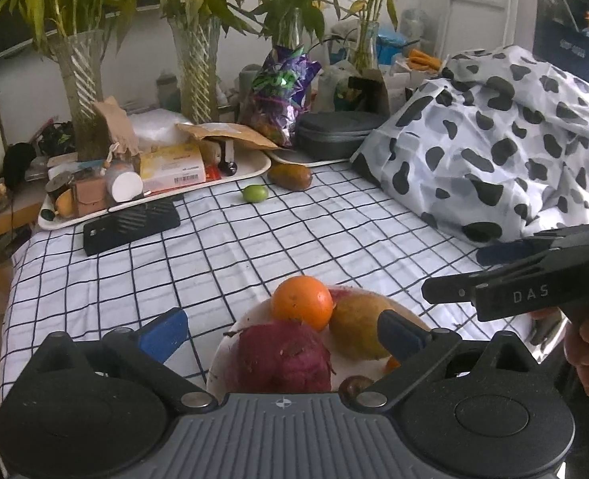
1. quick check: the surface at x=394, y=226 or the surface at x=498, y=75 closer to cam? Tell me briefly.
It's the surface at x=394, y=226.
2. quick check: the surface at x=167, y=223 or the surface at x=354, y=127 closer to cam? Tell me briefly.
It's the surface at x=167, y=223.
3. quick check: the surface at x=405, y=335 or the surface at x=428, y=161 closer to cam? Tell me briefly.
It's the surface at x=405, y=335.
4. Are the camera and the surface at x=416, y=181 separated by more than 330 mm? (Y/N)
Y
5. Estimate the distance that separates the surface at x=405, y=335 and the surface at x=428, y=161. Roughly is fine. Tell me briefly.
roughly 451 mm
